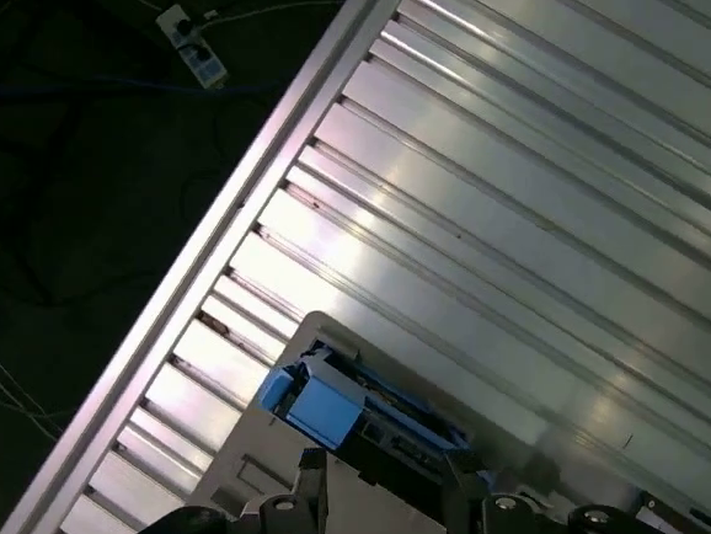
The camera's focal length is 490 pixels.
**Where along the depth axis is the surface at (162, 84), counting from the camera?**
48.5 inches

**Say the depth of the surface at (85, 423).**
14.6 inches

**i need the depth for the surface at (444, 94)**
15.1 inches

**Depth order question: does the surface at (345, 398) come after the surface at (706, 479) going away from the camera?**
no

